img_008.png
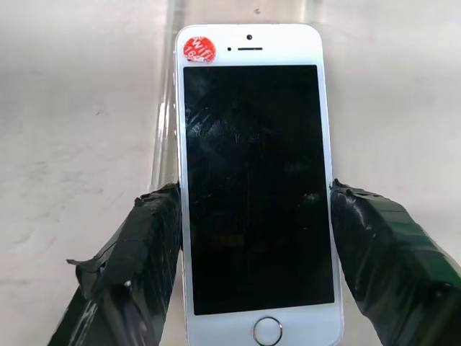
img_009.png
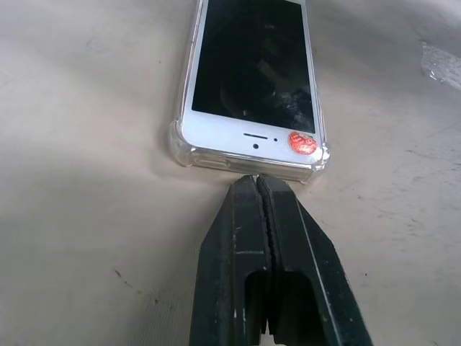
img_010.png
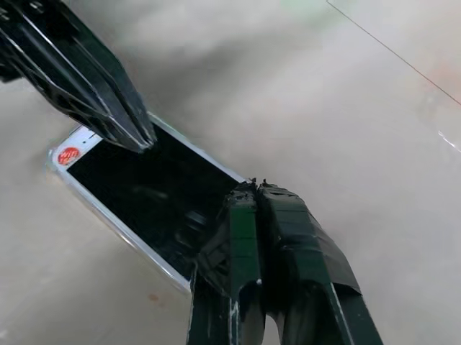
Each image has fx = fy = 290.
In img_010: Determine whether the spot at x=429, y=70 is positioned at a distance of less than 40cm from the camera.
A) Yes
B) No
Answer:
A) Yes
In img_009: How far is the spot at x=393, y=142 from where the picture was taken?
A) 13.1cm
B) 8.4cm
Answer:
A) 13.1cm
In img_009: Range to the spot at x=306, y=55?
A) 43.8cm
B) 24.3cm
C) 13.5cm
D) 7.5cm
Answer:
C) 13.5cm
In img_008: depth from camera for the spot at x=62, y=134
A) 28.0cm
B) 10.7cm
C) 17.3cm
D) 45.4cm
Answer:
B) 10.7cm
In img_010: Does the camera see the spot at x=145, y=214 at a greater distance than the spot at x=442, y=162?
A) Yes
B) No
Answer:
B) No
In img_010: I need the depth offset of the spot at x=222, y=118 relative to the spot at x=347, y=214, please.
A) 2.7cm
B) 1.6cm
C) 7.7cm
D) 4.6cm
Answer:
A) 2.7cm
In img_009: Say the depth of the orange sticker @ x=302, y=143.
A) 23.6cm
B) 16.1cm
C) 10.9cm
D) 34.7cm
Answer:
C) 10.9cm
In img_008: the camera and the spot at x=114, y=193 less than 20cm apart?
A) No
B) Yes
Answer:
B) Yes
